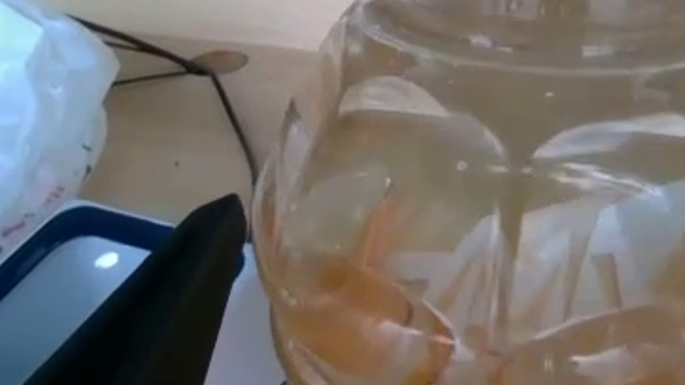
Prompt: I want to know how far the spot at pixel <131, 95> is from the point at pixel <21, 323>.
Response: 31.0 centimetres

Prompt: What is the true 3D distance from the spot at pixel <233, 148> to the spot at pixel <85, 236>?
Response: 19.1 centimetres

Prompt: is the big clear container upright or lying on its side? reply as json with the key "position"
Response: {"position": "upright"}

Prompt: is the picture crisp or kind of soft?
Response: kind of soft and blurry

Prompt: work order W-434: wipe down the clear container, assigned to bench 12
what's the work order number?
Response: W-434

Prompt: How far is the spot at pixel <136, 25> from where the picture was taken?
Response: 60.5 centimetres

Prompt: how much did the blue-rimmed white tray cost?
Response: can't tell from the photo

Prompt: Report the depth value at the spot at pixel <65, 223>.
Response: 23.6 centimetres

